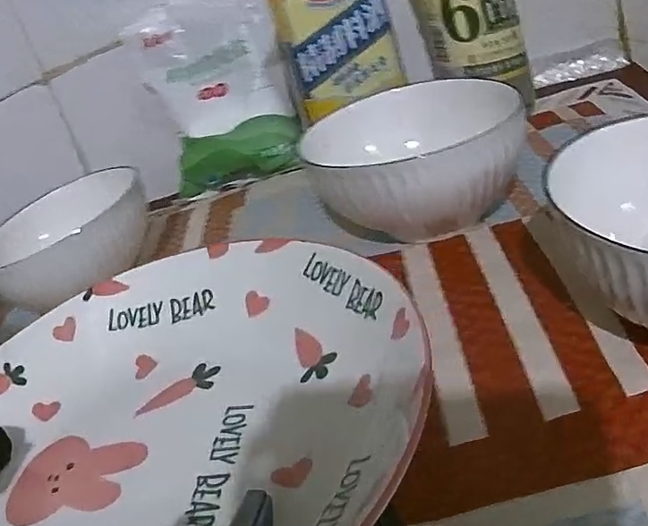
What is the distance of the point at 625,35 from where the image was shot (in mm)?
481

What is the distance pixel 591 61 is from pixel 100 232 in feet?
1.269

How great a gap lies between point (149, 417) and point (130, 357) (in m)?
0.033

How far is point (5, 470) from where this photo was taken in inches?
8.30

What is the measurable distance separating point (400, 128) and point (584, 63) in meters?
0.208

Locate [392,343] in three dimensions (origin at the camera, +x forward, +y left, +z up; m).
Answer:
(0.180, -0.019, -0.022)

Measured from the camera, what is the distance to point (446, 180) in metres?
0.293

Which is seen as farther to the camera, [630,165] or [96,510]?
[630,165]

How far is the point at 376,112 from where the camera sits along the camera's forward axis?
0.383 meters

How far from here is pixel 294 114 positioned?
476 millimetres

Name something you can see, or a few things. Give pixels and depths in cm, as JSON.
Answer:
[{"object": "plate", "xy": [179, 403], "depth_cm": 21.9}, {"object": "patterned cloth", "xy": [635, 421], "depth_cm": 20.1}]

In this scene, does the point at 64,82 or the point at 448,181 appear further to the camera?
the point at 64,82

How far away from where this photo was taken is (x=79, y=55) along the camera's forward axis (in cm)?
48.4

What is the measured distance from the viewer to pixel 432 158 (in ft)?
0.938

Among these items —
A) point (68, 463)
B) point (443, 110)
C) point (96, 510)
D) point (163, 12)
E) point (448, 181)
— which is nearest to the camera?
point (96, 510)

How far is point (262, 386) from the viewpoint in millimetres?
210

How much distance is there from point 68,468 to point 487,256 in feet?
0.687

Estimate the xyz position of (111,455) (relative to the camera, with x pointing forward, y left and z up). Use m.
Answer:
(0.209, 0.071, -0.063)
